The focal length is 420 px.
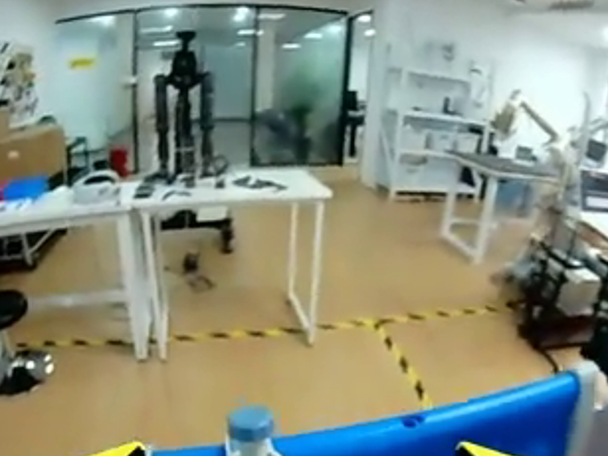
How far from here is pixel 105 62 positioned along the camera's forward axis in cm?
486.1

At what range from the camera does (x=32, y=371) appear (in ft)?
5.178

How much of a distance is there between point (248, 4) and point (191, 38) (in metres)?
2.771

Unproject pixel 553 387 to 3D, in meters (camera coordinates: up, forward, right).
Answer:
(-0.095, 0.219, 0.160)

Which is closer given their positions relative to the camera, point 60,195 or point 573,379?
point 573,379

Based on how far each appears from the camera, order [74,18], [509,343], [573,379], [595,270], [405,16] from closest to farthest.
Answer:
1. [573,379]
2. [509,343]
3. [595,270]
4. [405,16]
5. [74,18]

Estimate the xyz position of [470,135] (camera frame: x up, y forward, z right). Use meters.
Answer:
(1.126, 4.583, 1.921)

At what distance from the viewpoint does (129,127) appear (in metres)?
5.221

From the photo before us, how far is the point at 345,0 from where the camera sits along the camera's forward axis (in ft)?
17.097

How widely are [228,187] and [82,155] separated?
2.992 metres

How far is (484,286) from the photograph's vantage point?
2651 millimetres

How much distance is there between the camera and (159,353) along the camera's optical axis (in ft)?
6.065

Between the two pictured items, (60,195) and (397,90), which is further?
(397,90)

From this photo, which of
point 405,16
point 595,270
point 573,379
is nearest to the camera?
point 573,379

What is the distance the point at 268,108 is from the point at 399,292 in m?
3.841

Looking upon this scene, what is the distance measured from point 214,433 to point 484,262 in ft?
7.941

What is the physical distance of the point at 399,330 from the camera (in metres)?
2.124

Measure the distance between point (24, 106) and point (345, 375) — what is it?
4285mm

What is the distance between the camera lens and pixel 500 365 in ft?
6.026

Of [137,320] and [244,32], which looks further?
[244,32]

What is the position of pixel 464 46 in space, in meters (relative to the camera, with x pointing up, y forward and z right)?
(2.171, 4.341, 1.833)

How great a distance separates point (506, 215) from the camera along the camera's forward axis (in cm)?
438.2

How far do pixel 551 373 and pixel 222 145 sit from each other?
15.925ft
